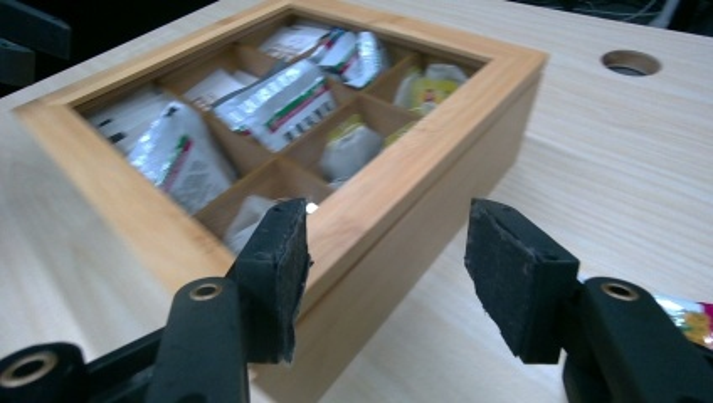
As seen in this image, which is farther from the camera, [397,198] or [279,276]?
[397,198]

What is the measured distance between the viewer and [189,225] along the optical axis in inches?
5.73

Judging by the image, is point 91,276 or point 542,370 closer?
point 542,370

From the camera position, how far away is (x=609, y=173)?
0.856 ft

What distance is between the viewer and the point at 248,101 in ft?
0.704

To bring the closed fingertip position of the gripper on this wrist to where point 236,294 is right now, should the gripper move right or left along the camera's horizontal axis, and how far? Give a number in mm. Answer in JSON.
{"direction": "left", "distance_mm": 30}

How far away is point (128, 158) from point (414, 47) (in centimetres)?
19.5

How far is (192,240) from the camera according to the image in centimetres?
14.0

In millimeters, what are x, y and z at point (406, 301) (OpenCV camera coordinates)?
(29, 59, 213)

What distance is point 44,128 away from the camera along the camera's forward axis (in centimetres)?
20.5

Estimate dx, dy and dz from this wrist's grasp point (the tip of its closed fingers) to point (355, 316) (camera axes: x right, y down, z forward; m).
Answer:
(-0.009, 0.046, 0.055)

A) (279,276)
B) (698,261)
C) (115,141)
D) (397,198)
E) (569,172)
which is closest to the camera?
(279,276)

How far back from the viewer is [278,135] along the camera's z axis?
0.690ft

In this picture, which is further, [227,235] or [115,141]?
[115,141]

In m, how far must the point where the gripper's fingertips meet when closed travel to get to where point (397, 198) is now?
0.035

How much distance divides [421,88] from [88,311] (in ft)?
0.865

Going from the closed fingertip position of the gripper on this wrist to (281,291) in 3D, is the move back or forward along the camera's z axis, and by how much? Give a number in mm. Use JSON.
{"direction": "back", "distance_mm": 41}

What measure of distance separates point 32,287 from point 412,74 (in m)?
0.299

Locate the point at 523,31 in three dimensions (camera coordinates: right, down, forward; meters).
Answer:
(0.191, -0.193, 0.412)

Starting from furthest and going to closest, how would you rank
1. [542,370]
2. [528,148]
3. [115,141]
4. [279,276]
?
[528,148]
[115,141]
[542,370]
[279,276]

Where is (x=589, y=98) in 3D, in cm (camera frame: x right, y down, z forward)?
(20.6, -9.1, 32.1)

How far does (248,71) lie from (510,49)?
0.200m

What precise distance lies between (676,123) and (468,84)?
213mm

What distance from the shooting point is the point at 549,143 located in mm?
288

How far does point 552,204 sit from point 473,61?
0.110 m

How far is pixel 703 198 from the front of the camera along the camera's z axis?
239 mm

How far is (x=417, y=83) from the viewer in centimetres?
25.5
